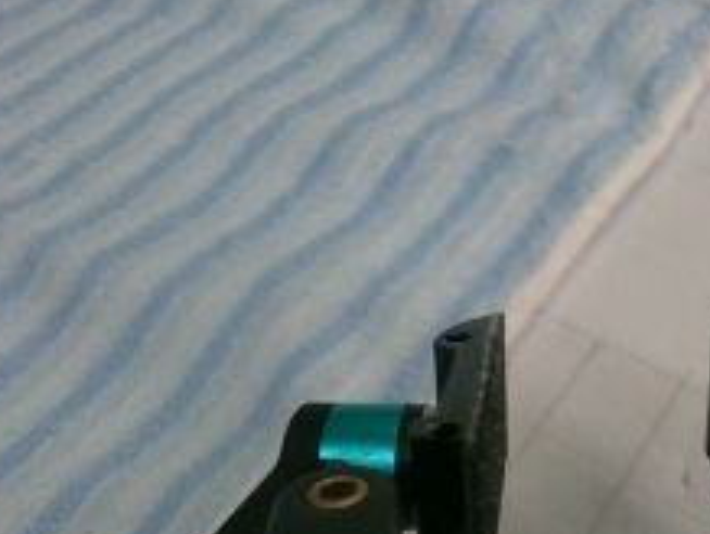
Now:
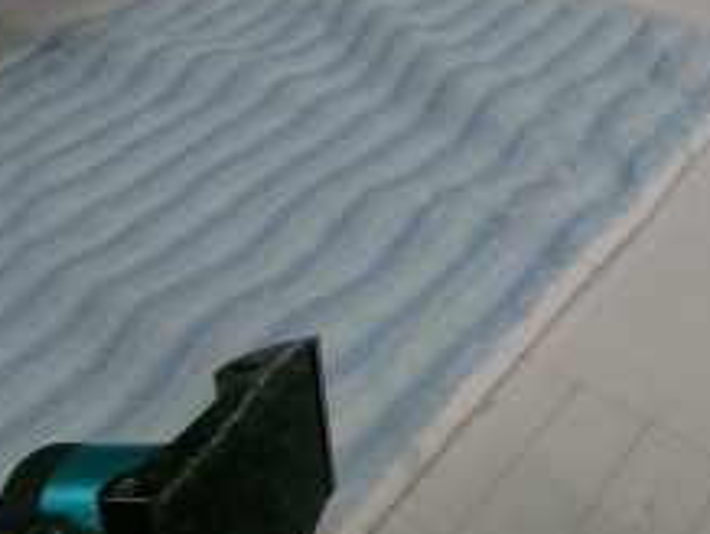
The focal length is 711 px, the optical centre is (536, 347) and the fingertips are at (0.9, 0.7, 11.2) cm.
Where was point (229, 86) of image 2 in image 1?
out of view
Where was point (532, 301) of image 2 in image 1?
[545, 247]
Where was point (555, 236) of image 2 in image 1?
[566, 171]
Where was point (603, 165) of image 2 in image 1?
[614, 88]
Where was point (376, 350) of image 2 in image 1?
[373, 308]
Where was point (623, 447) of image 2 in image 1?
[654, 411]
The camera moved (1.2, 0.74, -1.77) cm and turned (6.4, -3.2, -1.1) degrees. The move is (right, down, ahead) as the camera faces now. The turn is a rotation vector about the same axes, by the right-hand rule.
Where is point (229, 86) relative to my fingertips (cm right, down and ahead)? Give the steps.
In image 1: out of view, so can't triangulate
Estimated depth: about 26.0 cm
Right of the camera = (x - centre x) * depth / focal length = (229 - 536) * 26.0 / 711 = -11.2 cm
Down from the camera = (y - centre y) * depth / focal length = (86 - 347) * 26.0 / 711 = -9.5 cm
From the fingertips = (right, down, depth) - fingertips = (-11.2, -9.5, 26.0) - (0.9, 0.7, 11.2) = (-12.1, -10.2, 14.8) cm
Would closing now pinch that exact spot? no
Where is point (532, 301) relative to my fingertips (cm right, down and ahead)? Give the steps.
In image 1: (545, 247)
Lens distortion: small
Without the rotation = (545, 247) rotated by (-6.4, 3.2, 1.1) degrees = (586, 328)
Parallax in x = 586 - 532 = 54 px
Pixels from centre = 586 - 536 = 50 px
Depth = (focal length * move right - pixels from centre * move ahead) / parallax = (711 * 1.2 - 50 * (-1.77)) / 54 = (853.2 - (-88.5)) / 54 = 941.7 / 54 = 17.4 cm
Right of the camera = (x - centre x) * depth / focal length = (532 - 536) * 17.4 / 711 = -0.1 cm
Down from the camera = (y - centre y) * depth / focal length = (301 - 347) * 17.4 / 711 = -1.1 cm
From the fingertips = (right, down, depth) - fingertips = (-0.1, -1.1, 17.4) - (0.9, 0.7, 11.2) = (-1.0, -1.8, 6.2) cm
Would closing now pinch that exact spot? no
